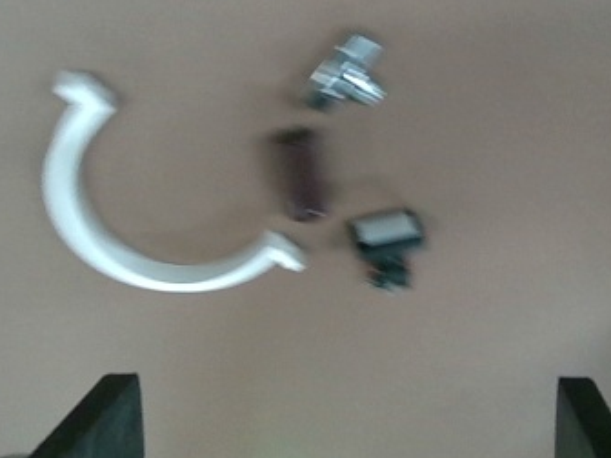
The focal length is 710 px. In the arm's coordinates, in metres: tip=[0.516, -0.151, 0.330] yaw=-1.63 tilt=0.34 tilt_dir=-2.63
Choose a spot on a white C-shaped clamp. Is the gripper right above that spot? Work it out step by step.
White C-shaped clamp: at (90, 99)
Spot straight below the gripper: (281, 68)
Gap right in the picture ≈ -0.117 m
Gap up in the picture ≈ -0.006 m
Picture right, in the arm's axes = (cos(yaw), sin(yaw)) = (cos(-1.63), sin(-1.63)) = (-0.059, -0.998)
Picture up, in the arm's axes = (-sin(yaw), cos(yaw)) = (0.998, -0.059)
Move = gap right × picture right + gap up × picture up = -0.117 × (-0.059, -0.998) + (-0.006) × (0.998, -0.059) = (0.001, 0.117) m
New position = tip + move = (0.516, -0.151) + (0.001, 0.117) = (0.517, -0.034) m
Distance to move = √(0.001² + 0.117²) = 0.117 m
Lined up (within 0.02 m)? 0.117 ≥ 0.02, so no
